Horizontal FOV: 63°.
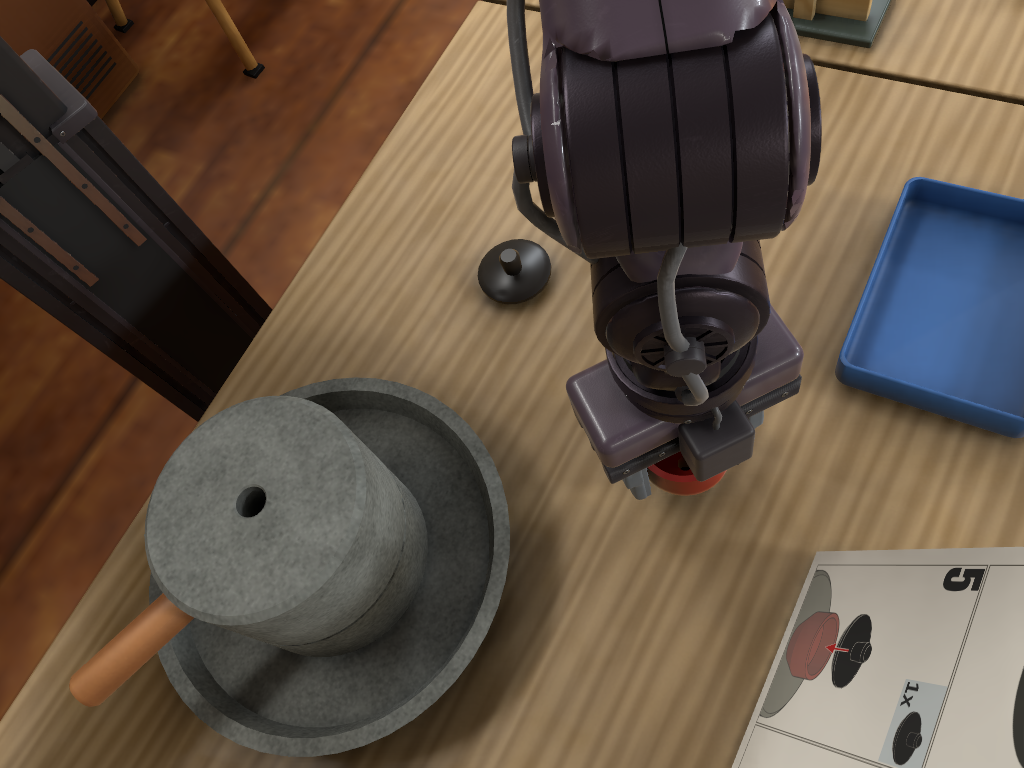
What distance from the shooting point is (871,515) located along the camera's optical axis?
52.6 centimetres

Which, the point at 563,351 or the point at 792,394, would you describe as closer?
the point at 792,394

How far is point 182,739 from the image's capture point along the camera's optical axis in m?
0.556

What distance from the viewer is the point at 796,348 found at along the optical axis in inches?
16.06

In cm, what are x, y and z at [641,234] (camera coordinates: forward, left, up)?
(26.1, -4.0, 4.6)

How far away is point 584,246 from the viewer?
0.878 ft

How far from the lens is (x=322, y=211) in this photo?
183.7 cm

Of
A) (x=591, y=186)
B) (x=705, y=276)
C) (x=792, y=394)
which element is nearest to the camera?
(x=591, y=186)

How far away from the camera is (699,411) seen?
38.3 cm

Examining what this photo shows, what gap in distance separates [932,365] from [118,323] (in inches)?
29.56

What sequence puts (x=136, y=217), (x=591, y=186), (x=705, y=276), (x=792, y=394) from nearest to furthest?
(x=591, y=186) < (x=705, y=276) < (x=792, y=394) < (x=136, y=217)

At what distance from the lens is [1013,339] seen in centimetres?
55.2

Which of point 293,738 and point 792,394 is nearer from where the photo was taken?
point 792,394

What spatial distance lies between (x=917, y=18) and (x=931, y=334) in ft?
0.972

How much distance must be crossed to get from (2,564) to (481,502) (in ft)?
4.775

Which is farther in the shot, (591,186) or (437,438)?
(437,438)

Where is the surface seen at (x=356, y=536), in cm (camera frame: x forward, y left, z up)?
(44.0, 8.1, -8.0)

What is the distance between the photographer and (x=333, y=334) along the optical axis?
2.208 ft

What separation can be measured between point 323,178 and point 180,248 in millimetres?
1067

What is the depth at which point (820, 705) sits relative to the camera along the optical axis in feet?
1.435

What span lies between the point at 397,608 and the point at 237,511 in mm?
121

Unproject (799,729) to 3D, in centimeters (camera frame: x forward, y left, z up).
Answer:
(44.2, -15.1, -18.1)

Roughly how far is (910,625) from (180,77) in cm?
220.0
